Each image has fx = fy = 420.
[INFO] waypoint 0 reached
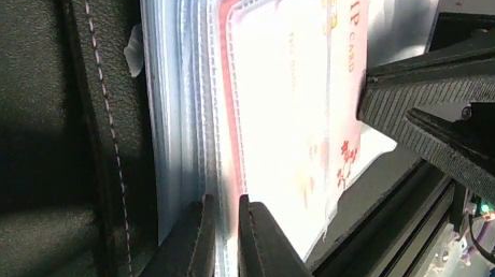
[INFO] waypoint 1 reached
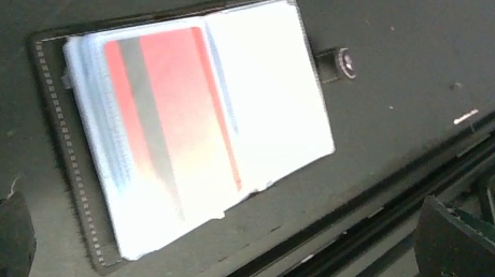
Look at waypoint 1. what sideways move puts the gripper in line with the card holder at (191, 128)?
Left 0.7 inches
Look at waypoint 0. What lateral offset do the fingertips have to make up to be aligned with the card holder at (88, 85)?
Left 1.0 inches
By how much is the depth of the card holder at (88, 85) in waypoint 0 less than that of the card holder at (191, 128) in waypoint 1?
4.6 inches
